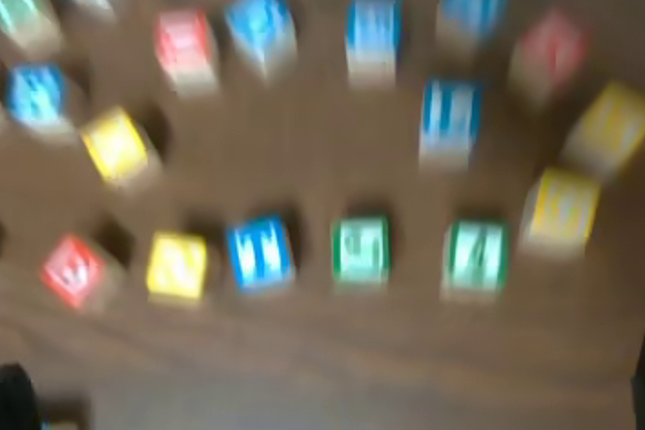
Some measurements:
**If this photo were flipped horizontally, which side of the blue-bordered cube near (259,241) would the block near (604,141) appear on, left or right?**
left

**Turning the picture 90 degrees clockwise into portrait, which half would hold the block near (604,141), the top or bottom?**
bottom

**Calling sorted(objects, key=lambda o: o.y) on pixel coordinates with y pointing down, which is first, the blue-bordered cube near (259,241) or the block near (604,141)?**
the block

